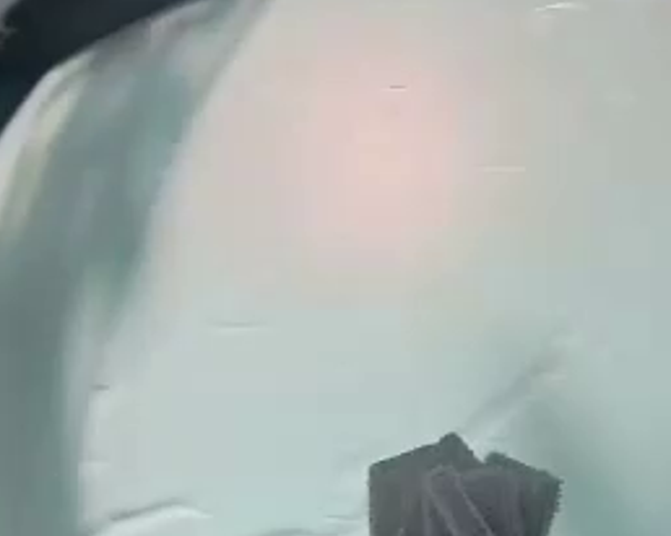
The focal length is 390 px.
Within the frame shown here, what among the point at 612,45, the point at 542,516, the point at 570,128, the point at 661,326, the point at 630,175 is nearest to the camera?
the point at 542,516

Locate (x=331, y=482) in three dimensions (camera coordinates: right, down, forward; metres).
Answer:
(-0.007, 0.079, 0.142)

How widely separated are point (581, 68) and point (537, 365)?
20.0 centimetres

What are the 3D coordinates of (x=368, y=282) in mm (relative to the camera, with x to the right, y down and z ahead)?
(14, 6, 181)

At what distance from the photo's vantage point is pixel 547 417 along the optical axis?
0.401 ft

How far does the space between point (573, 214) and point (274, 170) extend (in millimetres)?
162

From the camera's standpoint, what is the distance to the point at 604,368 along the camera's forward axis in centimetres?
12.3

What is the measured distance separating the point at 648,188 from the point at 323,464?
19.7 centimetres

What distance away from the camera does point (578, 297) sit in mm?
141

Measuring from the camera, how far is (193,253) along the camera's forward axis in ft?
0.76

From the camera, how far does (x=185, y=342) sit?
203 mm

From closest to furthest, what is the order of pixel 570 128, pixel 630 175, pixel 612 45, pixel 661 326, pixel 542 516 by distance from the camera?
pixel 542 516 < pixel 661 326 < pixel 630 175 < pixel 570 128 < pixel 612 45

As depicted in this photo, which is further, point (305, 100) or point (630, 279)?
point (305, 100)

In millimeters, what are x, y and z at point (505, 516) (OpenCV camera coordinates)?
(41, 66, 85)

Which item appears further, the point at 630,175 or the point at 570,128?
the point at 570,128

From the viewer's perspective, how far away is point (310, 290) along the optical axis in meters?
0.19

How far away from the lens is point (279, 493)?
5.82 inches

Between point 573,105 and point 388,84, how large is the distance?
0.367ft

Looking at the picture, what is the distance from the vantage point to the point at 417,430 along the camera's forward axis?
0.457 feet

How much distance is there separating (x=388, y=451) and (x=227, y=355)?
0.09 m

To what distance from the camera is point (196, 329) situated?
0.20 meters

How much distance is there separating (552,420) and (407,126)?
17.6cm

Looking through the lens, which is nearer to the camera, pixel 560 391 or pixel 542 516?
pixel 542 516
